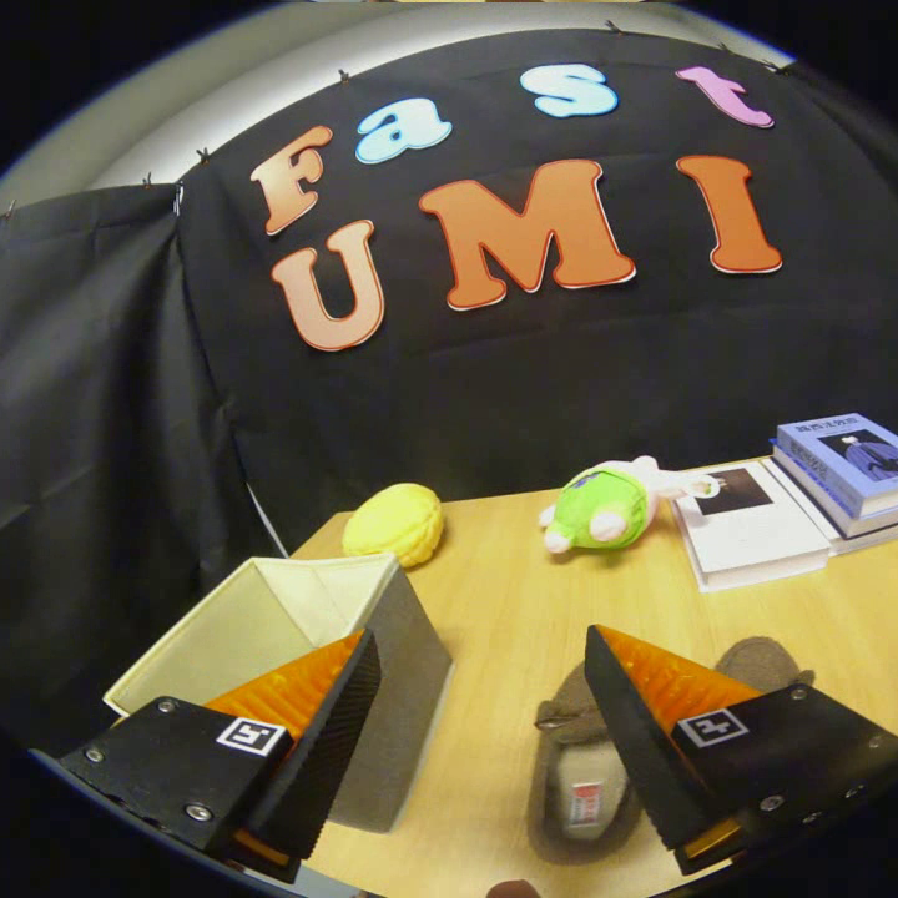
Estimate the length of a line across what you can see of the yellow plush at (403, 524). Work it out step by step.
Actual size ≈ 13.8 cm
Edge pixels: (353, 514), (441, 532)
Size in the image = √((441 - 353)² + (532 - 514)²) = 90 px
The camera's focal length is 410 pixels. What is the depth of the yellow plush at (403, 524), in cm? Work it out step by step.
Distance = focal length × actual size / size in the image = 410 × 13.8 / 90 = 62.9 cm
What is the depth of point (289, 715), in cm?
8.0
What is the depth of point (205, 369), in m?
0.937
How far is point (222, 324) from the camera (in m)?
0.896
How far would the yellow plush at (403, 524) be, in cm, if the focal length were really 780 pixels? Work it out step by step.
Distance = focal length × actual size / size in the image = 780 × 13.8 / 90 = 119.6 cm
